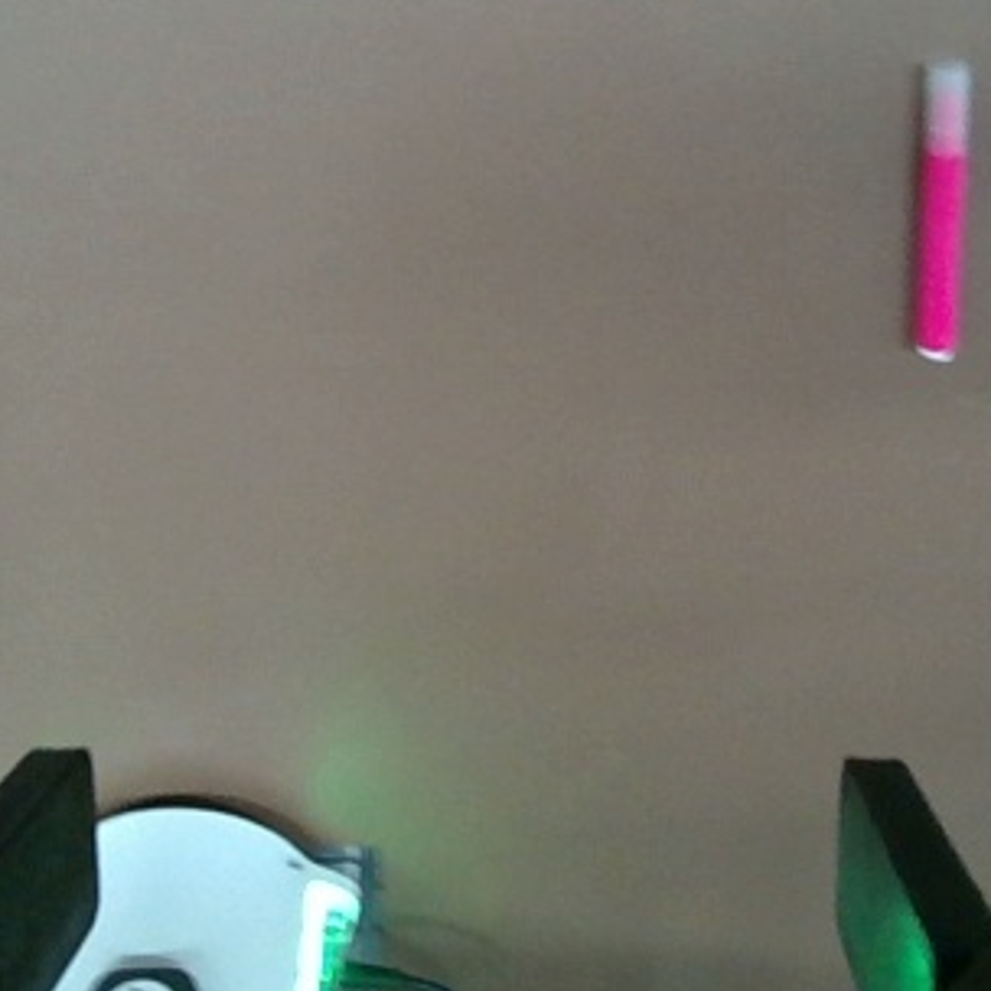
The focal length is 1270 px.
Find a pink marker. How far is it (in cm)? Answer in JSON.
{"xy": [946, 83], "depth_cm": 49.3}
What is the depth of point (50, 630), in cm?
59.5
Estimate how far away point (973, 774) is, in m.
0.709
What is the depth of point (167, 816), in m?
0.650
